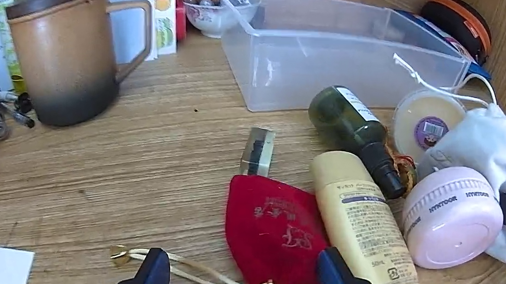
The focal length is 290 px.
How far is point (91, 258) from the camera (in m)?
0.136
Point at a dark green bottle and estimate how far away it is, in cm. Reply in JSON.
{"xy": [337, 114], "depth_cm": 19.2}
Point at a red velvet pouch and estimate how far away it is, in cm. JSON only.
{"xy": [276, 237], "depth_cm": 12.4}
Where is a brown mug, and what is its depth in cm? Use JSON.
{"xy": [62, 30], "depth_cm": 14.8}
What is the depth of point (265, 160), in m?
0.166
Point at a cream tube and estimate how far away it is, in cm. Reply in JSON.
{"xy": [361, 224], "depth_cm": 13.1}
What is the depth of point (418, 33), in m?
0.285
